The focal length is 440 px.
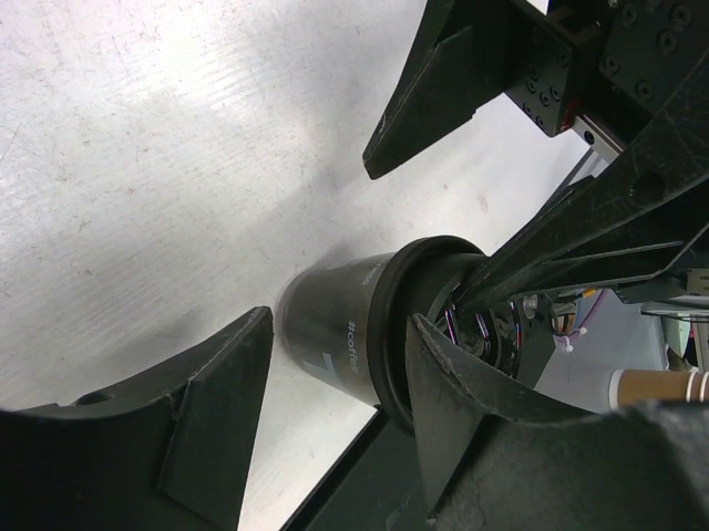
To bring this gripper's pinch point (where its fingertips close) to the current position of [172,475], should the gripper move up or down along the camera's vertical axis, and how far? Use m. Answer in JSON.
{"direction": "down", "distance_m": 0.017}

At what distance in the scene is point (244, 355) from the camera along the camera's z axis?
115 mm

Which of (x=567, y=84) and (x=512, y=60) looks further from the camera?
(x=512, y=60)

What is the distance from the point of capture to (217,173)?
0.22m

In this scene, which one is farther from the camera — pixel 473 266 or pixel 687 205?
pixel 473 266

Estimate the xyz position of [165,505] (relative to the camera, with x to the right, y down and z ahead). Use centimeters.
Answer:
(-3.1, 3.9, 7.2)

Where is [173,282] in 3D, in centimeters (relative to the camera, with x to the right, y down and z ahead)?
(-8.4, 0.6, 20.4)

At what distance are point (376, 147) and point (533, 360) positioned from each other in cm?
33.7

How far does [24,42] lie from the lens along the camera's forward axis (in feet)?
0.55

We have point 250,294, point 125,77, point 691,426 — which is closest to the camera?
point 691,426

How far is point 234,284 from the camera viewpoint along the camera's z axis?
0.23m

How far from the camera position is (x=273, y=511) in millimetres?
239

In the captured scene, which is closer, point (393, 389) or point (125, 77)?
point (393, 389)

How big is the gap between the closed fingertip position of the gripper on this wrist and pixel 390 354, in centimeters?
2.9

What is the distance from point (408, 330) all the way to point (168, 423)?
0.09 meters

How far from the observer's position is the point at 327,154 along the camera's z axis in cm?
26.7

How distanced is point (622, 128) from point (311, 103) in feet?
0.54

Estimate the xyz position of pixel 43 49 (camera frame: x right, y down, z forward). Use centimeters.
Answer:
(-12.2, -8.7, 17.0)

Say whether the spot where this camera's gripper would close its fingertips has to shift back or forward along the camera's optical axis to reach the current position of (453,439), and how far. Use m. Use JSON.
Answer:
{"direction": "back", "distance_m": 0.071}

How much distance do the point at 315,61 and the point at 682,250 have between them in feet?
0.70

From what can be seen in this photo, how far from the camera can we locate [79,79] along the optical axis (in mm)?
178

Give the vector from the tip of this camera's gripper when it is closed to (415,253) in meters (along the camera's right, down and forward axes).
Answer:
(0.031, -0.024, 0.028)

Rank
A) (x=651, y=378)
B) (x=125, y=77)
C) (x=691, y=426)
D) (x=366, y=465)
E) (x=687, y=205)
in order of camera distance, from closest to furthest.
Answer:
(x=691, y=426) → (x=687, y=205) → (x=125, y=77) → (x=366, y=465) → (x=651, y=378)

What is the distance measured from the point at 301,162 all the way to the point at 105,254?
0.386 ft

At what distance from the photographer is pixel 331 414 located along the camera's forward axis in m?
0.27

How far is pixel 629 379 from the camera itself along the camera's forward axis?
0.63 m
